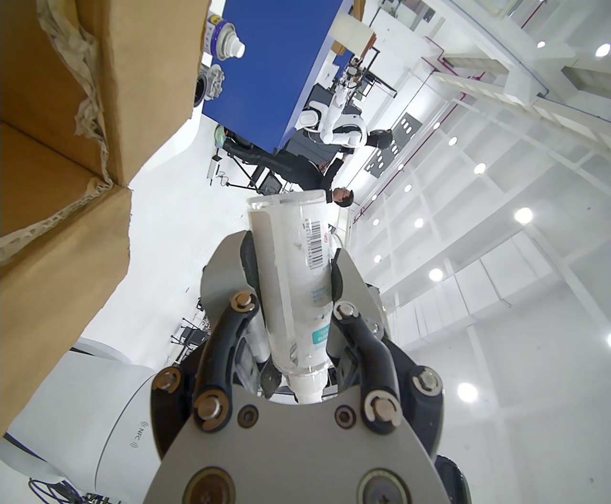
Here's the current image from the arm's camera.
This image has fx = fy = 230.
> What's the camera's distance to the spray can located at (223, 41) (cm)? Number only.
27.0
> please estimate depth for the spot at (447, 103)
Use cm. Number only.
843.0
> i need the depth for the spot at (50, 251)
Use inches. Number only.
4.1
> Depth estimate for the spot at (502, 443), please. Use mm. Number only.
3729
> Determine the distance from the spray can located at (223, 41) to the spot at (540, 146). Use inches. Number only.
320.6
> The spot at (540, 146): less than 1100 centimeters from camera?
Yep
